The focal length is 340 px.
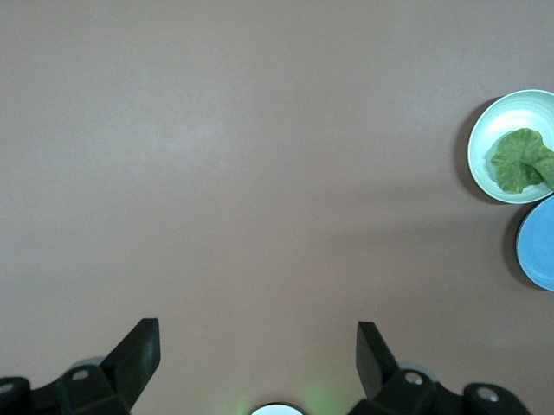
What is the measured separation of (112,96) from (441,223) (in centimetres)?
64.7

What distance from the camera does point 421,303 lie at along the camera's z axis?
65.1cm

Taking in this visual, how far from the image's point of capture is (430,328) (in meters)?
0.658

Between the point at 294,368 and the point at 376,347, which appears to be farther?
the point at 294,368

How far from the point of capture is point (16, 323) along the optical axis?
0.673m

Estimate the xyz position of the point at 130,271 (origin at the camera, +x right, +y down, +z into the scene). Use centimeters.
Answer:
(-29.2, 11.7, 65.3)

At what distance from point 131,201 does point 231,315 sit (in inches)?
11.55

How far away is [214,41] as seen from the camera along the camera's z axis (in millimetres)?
583

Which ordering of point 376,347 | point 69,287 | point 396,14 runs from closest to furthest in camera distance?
1. point 376,347
2. point 396,14
3. point 69,287

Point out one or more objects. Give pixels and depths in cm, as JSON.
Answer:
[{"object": "lettuce", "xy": [519, 160], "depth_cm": 59.4}]

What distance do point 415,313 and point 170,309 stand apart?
0.483m

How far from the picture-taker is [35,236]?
64.4cm

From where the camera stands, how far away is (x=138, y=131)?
2.002 ft

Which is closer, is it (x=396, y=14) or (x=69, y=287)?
(x=396, y=14)

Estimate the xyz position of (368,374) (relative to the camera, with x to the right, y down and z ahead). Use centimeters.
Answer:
(3.4, 6.3, 12.9)

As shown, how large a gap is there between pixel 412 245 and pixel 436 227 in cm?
5.5

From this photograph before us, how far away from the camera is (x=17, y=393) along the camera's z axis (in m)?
0.098

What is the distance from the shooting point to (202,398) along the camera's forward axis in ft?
2.269
